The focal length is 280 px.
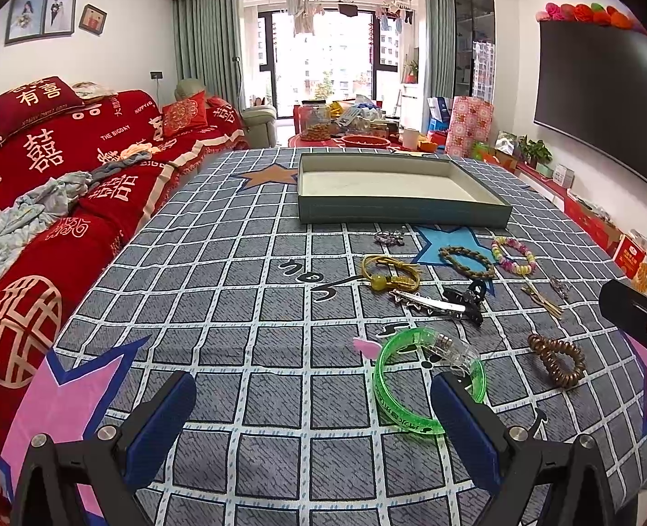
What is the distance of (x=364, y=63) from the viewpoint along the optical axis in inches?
154.48

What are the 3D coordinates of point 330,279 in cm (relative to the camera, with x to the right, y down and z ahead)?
(0.6, 1.4, 24.7)

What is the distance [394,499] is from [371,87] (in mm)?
5241

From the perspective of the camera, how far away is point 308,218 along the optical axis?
12.79 inches

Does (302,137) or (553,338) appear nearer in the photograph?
(553,338)

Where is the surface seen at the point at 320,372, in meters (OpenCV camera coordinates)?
(-0.002, 0.069, 0.170)

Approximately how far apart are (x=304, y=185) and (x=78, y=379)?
394 millimetres

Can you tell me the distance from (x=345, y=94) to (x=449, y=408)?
5.119 meters

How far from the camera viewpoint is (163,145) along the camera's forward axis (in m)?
1.488

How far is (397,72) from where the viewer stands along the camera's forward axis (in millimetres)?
4018

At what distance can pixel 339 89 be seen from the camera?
164.71 inches

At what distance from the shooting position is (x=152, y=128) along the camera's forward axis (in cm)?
173.4

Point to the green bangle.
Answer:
(428, 377)

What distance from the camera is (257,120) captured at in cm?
235.9

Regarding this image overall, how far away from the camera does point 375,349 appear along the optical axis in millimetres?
183

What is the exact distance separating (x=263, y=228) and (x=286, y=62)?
4.898 m

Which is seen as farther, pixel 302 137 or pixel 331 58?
pixel 331 58

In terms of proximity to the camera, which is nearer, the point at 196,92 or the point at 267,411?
the point at 267,411
